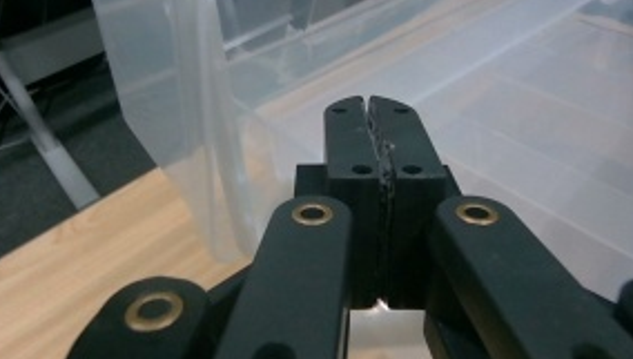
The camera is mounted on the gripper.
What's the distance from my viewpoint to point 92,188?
142.2 cm from the camera.
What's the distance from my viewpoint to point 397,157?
9.2 cm from the camera.
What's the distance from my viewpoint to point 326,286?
6.3 cm from the camera.
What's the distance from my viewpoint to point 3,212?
142.5 cm from the camera.
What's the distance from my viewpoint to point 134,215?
40.6 cm from the camera.
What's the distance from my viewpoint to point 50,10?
166.2 cm from the camera.
